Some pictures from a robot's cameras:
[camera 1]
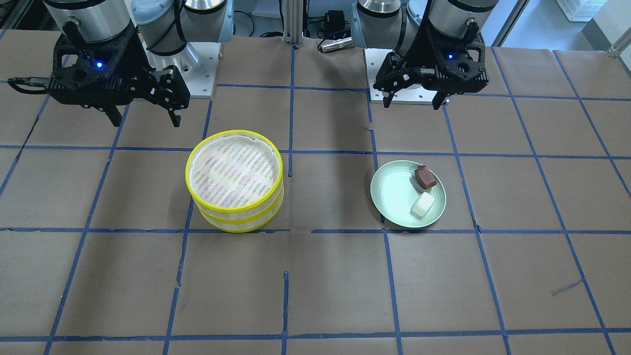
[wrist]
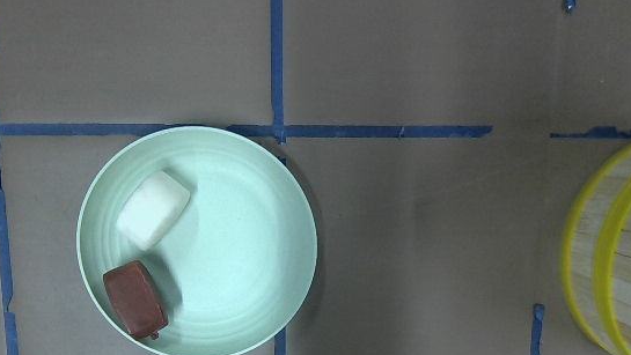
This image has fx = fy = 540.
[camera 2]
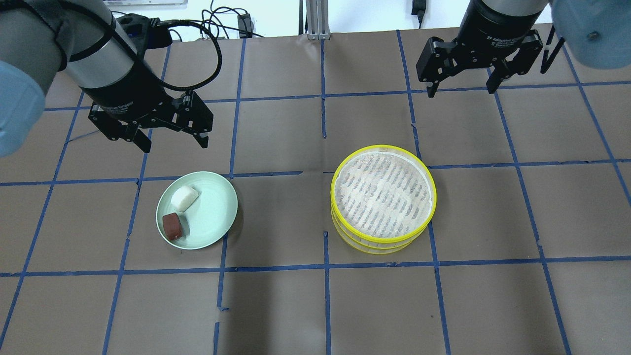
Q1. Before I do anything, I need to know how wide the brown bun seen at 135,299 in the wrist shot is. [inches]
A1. 1.6

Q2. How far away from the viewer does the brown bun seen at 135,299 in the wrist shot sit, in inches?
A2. 17.9

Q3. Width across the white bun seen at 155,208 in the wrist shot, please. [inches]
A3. 1.6

